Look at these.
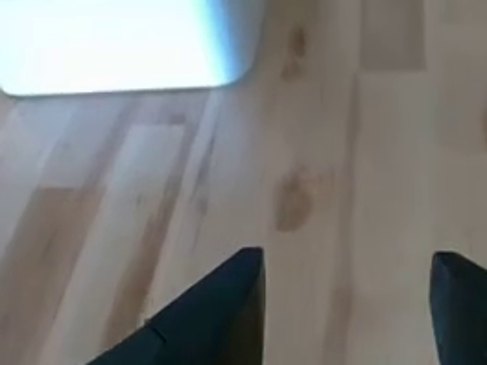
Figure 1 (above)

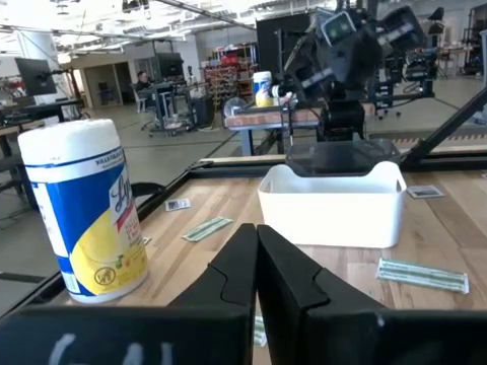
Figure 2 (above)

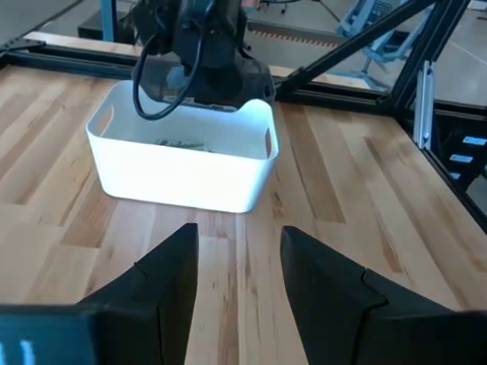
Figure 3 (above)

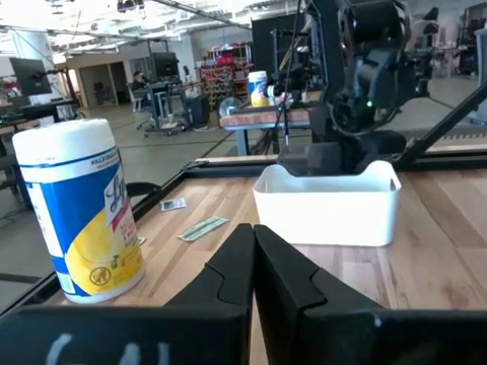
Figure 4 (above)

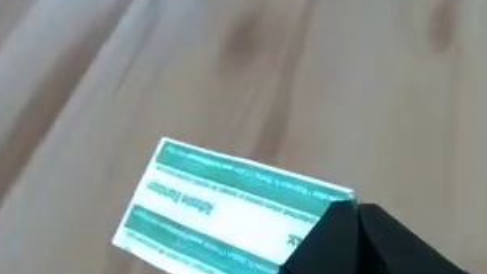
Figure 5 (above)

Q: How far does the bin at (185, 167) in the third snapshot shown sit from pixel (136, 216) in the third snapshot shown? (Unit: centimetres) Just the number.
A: 8.0
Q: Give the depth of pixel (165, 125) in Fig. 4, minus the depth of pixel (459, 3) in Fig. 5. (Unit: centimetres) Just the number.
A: 455.9
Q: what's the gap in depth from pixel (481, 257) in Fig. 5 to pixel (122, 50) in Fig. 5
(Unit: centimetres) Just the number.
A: 5.3
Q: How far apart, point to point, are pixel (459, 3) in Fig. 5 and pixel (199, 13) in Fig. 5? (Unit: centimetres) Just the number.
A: 16.0
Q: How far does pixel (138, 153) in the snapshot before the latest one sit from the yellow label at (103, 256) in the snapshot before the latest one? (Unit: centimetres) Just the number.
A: 387.7
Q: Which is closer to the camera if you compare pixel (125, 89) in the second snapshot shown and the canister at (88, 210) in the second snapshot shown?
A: canister at (88, 210) in the second snapshot shown
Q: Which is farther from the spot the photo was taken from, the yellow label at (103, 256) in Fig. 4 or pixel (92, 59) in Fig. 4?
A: pixel (92, 59) in Fig. 4
